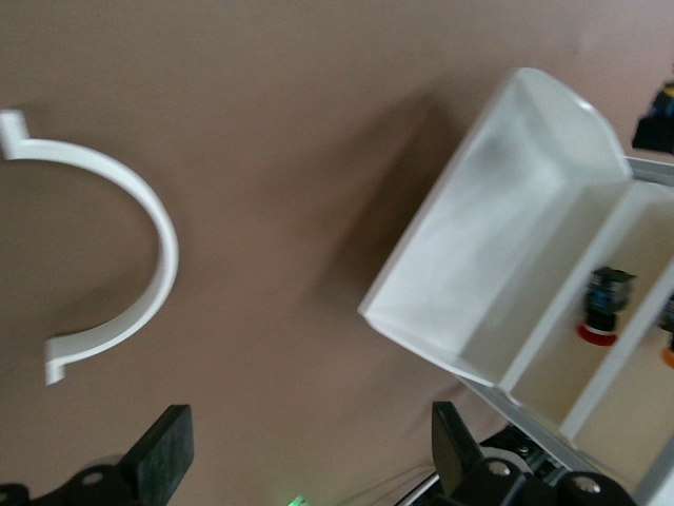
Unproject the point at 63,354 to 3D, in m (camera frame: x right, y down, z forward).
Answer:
(-0.214, 0.075, 0.313)

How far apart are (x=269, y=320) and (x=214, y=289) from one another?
0.073 metres

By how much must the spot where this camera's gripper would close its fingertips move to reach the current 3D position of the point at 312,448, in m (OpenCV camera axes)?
(-0.027, 0.193, 0.379)

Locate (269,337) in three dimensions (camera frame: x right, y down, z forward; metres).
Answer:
(-0.075, 0.084, 0.428)

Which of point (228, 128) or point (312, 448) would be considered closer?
point (228, 128)

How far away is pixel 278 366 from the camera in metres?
0.452

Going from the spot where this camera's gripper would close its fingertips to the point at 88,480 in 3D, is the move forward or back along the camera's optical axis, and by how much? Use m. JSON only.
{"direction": "back", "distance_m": 0.063}

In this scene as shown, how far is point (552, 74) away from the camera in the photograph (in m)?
0.487

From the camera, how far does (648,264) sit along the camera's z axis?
16.18 inches

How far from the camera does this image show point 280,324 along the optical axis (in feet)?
1.409

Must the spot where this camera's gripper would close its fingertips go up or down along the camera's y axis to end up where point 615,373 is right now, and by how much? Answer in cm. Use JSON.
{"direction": "down", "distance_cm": 3.7}

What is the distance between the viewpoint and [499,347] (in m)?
0.457

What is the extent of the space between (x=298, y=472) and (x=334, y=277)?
29.4 centimetres

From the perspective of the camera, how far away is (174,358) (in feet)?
1.246

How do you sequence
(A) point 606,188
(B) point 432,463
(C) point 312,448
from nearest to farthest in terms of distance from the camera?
1. (A) point 606,188
2. (C) point 312,448
3. (B) point 432,463

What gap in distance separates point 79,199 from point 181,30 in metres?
0.139

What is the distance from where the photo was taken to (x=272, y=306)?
414 mm

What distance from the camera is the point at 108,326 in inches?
13.12

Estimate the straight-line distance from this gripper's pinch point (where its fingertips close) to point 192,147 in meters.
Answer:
0.233

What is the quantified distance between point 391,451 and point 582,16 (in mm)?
655

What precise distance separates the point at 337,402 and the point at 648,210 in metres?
0.411

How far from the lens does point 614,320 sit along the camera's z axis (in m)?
0.415

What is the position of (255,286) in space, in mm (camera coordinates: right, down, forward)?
(-82, 27, 394)

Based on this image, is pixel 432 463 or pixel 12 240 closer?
pixel 12 240

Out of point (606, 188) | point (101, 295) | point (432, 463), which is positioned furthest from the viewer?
point (432, 463)

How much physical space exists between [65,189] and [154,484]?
0.788 feet

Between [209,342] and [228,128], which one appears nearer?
[228,128]
